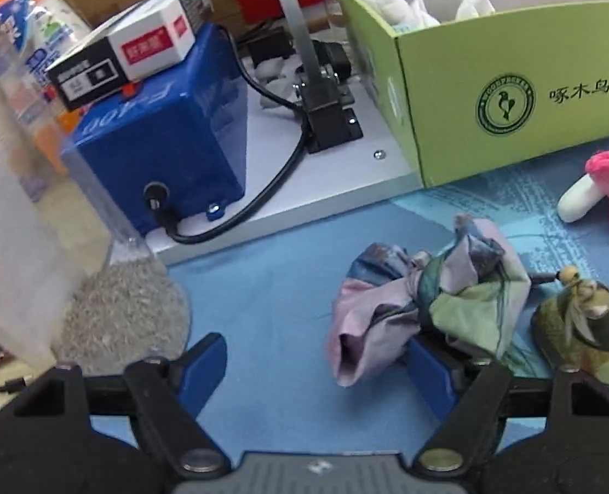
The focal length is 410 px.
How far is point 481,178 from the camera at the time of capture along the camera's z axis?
22.3 cm

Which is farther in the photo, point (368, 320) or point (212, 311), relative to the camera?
point (212, 311)

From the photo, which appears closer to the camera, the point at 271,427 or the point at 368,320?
the point at 368,320

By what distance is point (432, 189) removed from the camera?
0.756 ft

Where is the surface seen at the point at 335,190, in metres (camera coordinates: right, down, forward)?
(0.018, -0.033, 0.235)

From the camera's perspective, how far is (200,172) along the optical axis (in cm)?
23.8

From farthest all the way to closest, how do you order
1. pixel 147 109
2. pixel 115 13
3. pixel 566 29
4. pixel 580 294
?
pixel 115 13
pixel 147 109
pixel 566 29
pixel 580 294

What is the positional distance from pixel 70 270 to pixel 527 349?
0.193m

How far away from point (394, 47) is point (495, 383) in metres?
0.136

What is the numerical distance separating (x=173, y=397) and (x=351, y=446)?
98 mm

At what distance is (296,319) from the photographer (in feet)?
0.663

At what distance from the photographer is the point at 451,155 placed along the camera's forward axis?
196 mm

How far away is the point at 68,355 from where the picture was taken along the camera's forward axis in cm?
15.9

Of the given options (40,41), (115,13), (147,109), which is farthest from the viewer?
(115,13)

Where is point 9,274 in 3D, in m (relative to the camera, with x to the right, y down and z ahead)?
(-0.114, 0.011, 0.127)

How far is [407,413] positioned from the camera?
15.4 centimetres

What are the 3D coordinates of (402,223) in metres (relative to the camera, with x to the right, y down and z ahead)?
(0.054, -0.013, 0.221)

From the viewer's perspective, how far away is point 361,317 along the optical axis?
0.134m

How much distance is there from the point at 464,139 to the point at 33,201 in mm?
195

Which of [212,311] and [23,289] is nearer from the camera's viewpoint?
[23,289]

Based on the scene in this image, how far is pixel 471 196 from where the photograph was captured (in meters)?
0.218

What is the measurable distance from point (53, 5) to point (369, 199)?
0.382m

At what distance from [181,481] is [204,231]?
0.612ft
